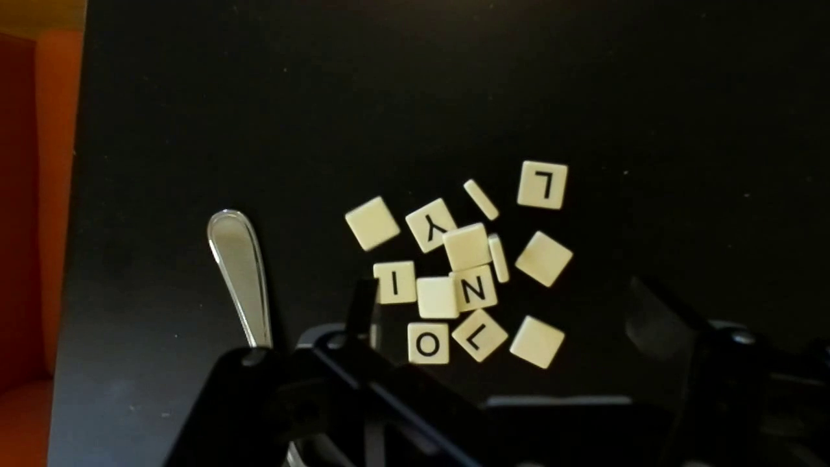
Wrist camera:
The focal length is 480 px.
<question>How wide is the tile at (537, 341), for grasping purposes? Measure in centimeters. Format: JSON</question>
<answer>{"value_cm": 2.0}</answer>
